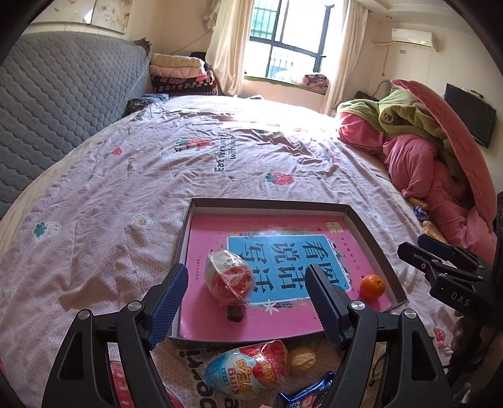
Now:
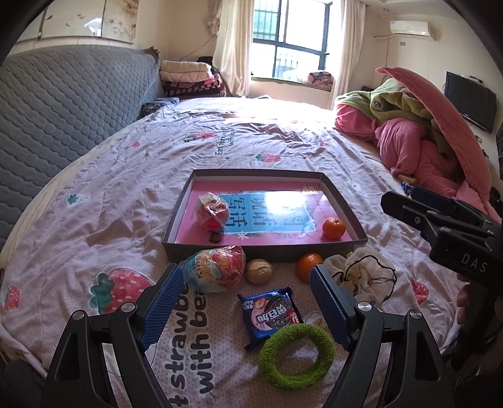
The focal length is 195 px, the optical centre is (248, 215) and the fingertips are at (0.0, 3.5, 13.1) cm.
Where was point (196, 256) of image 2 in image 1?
[227, 366]
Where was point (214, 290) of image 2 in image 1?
[251, 398]
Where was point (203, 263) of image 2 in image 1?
[241, 381]
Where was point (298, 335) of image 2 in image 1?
out of view
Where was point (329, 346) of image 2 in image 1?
out of view
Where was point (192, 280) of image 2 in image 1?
[222, 392]
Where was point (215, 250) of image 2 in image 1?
[252, 356]
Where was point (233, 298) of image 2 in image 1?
[270, 394]
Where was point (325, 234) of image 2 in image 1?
[363, 294]
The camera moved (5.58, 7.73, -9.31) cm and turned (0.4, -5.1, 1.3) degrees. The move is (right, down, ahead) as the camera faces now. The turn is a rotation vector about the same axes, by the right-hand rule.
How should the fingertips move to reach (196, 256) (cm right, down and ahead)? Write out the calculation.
Match in image 1: (227, 366)
Lens distortion: too large to triangulate
Depth ≈ 21.2 cm
Right of the camera ≈ -5.9 cm
Down from the camera ≈ 4.7 cm
Offset = (right, down, depth) − fingertips = (-5.9, 4.7, 21.2) − (0.0, 3.5, 13.1) = (-5.9, 1.2, 8.1) cm
Between the fingers? no
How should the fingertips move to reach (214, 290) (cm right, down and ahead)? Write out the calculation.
Match in image 1: (251, 398)
Lens distortion: too large to triangulate
Depth ≈ 20.6 cm
Right of the camera ≈ -3.8 cm
Down from the camera ≈ 8.5 cm
Offset = (right, down, depth) − fingertips = (-3.8, 8.5, 20.6) − (0.0, 3.5, 13.1) = (-3.8, 5.0, 7.5) cm
Between the fingers? no
